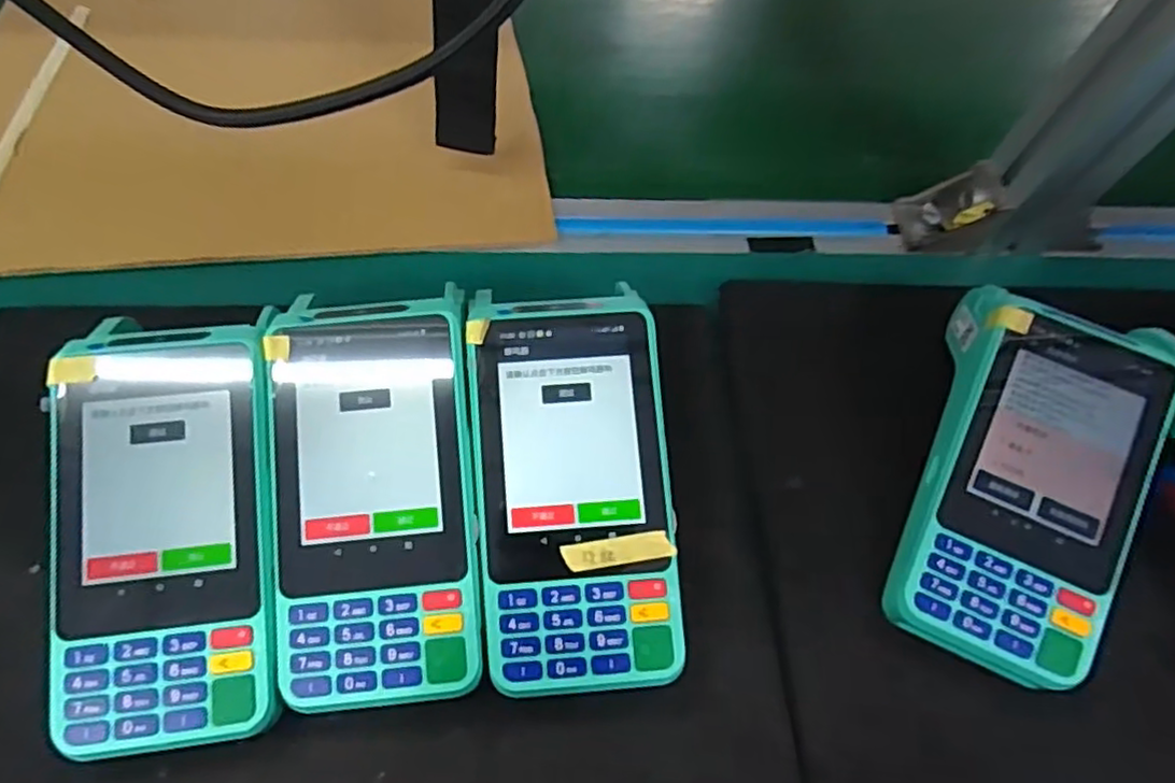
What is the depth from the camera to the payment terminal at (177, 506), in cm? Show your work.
Opposite edges: (126, 316), (137, 756)
Real size across the line of sight ≈ 16.9 cm
Size in the image = √((137 - 126)² + (756 - 316)²) = 440 px
Focal length ≈ 710 px
Depth = focal length · real size / size in the image = 710 · 16.9 / 440 = 27.3 cm
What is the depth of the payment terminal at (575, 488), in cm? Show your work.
Opposite edges: (560, 299), (590, 692)
Real size across the line of sight ≈ 16.0 cm
Size in the image = √((590 - 560)² + (692 - 299)²) = 394 px
Depth = focal length · real size / size in the image = 710 · 16.0 / 394 = 28.8 cm
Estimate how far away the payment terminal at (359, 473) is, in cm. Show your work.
Opposite edges: (359, 304), (382, 707)
Real size across the line of sight ≈ 16.0 cm
Size in the image = √((382 - 359)² + (707 - 304)²) = 404 px
Depth = focal length · real size / size in the image = 710 · 16.0 / 404 = 28.1 cm
